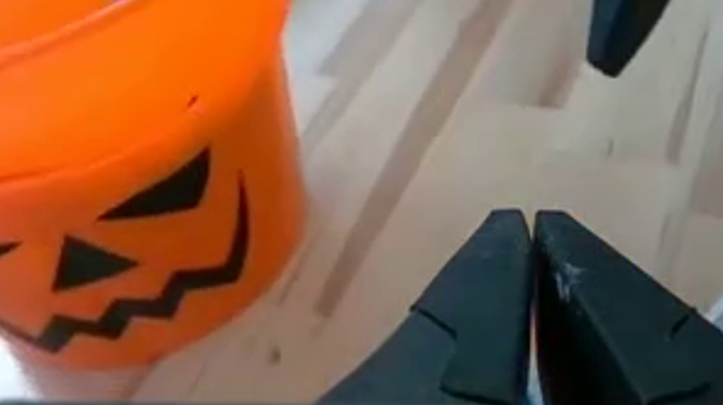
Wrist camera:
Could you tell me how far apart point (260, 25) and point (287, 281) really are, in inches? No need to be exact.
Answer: Roughly 4 in.
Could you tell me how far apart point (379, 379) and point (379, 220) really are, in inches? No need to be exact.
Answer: Roughly 8 in.
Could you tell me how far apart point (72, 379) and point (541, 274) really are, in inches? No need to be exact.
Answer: Roughly 8 in.
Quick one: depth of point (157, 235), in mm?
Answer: Roughly 220 mm.
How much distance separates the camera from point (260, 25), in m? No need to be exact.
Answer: Roughly 0.21 m.
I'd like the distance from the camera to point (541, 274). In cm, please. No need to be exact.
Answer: Roughly 9 cm.
